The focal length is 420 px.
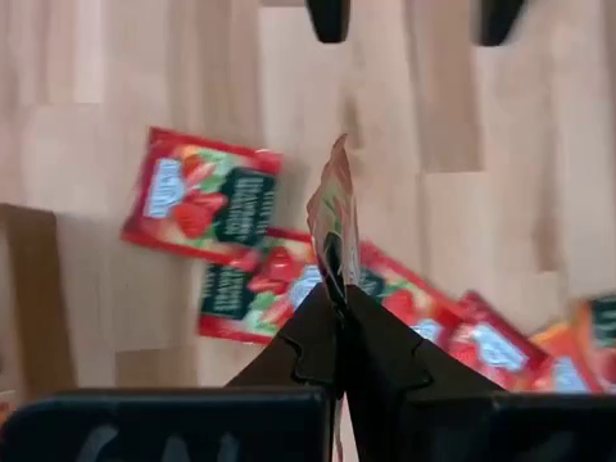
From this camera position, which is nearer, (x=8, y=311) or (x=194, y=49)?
(x=8, y=311)

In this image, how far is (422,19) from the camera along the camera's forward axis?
253 millimetres

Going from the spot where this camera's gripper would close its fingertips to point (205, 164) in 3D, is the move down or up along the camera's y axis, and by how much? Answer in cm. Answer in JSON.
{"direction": "up", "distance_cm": 5.6}

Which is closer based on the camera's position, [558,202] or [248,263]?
[248,263]

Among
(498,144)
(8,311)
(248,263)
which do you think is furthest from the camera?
(498,144)

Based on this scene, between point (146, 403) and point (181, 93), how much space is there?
228 millimetres

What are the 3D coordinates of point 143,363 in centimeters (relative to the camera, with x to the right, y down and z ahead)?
(-8.9, 7.2, 22.4)

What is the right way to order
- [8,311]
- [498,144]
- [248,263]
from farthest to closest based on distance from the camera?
[498,144], [248,263], [8,311]

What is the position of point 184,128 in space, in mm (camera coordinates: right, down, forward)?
(-69, -57, 233)

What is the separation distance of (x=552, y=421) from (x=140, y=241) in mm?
219

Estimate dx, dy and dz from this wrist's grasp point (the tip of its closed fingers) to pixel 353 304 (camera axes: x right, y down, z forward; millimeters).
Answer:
(0, -4, -18)

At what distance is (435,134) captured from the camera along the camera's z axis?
0.821 ft

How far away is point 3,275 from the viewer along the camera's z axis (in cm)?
17.6

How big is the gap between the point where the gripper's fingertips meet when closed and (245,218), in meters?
0.128

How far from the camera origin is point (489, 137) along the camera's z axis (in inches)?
9.99

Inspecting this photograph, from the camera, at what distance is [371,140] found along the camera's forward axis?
24.5 cm

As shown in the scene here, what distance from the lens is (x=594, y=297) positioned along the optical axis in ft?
0.833

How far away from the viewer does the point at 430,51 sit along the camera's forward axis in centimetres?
25.3

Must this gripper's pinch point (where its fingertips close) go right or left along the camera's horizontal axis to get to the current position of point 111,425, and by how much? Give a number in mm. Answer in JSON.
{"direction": "left", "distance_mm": 26}

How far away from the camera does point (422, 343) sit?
73mm

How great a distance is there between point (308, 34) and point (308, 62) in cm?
1.7

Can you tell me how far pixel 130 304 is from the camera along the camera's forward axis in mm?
225

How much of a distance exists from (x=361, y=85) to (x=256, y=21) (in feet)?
0.235

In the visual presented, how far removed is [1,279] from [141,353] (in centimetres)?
7.8

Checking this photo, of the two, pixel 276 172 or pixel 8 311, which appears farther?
pixel 276 172

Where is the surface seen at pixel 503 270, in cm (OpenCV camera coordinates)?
(11.8, 2.4, 25.0)

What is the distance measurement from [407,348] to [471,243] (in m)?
0.196
